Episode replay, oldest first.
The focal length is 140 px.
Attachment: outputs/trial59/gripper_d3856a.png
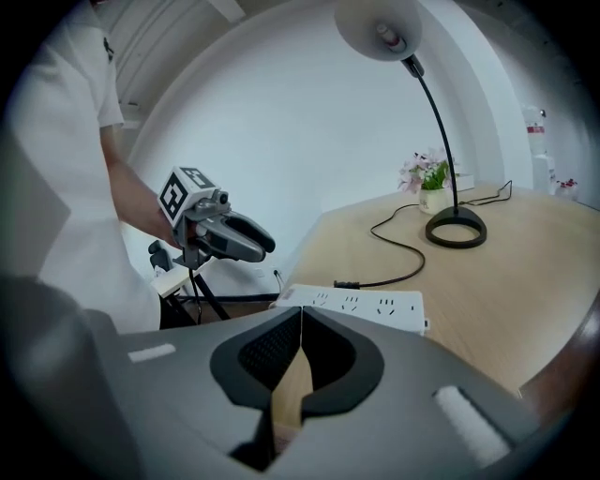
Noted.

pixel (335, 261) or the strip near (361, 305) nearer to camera strip near (361, 305)
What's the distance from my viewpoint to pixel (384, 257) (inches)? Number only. 10.7
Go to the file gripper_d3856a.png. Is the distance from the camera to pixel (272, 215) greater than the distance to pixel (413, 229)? Yes.
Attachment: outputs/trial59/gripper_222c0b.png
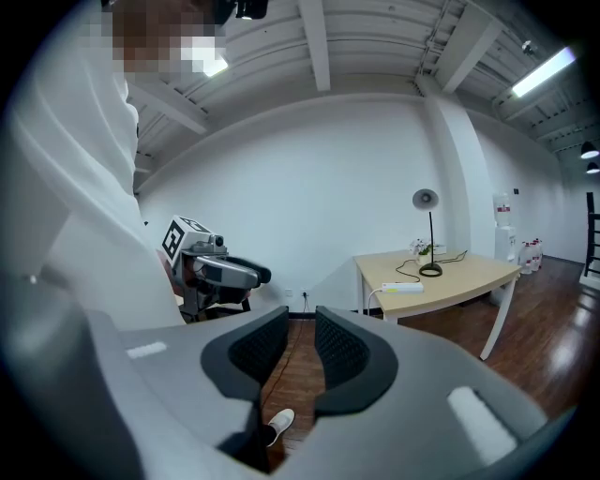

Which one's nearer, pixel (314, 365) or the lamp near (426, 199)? lamp near (426, 199)
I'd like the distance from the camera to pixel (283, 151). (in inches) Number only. 57.5
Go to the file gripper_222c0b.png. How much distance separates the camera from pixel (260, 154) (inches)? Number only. 60.0
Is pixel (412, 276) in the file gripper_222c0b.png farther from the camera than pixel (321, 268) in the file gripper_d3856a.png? Yes.
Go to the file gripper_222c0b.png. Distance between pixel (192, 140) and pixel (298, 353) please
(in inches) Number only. 130.0
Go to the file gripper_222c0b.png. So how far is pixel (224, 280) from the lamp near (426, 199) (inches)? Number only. 37.5
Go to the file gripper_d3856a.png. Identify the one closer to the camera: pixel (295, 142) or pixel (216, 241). pixel (216, 241)
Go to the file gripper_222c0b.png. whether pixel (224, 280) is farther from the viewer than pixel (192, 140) No.
